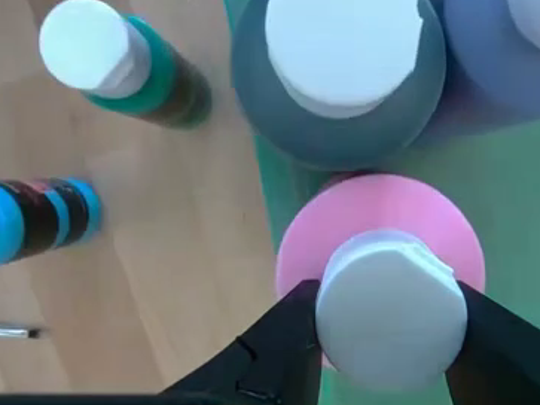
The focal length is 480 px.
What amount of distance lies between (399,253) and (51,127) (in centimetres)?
22.3

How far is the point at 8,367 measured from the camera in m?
0.269

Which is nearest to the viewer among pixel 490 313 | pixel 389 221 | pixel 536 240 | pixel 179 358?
pixel 490 313

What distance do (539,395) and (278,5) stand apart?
6.9 centimetres

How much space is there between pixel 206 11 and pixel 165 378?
189 millimetres

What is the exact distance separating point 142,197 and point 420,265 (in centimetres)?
19.6

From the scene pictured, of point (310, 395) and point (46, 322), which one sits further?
point (46, 322)

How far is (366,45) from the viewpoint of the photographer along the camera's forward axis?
0.077 meters

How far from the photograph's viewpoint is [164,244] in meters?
0.255

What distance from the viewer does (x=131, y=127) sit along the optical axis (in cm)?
25.2

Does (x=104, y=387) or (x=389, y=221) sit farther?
(x=104, y=387)

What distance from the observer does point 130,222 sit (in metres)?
0.256

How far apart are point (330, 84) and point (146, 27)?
0.363 ft

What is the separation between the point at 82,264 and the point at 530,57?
23.1 cm

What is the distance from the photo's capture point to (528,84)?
0.324 feet

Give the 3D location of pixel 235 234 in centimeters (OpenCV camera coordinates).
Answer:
(-1.6, 1.7, 25.0)

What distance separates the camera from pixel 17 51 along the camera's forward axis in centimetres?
25.6

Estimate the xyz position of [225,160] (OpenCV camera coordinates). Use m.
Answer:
(-0.021, -0.021, 0.248)

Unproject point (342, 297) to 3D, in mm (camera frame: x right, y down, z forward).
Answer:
(13, 17, 83)

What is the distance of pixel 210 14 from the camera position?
0.243m

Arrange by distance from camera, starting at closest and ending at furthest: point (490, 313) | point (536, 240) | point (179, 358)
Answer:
point (490, 313)
point (536, 240)
point (179, 358)

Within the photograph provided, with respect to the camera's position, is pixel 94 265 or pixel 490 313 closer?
pixel 490 313

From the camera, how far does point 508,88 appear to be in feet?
0.331
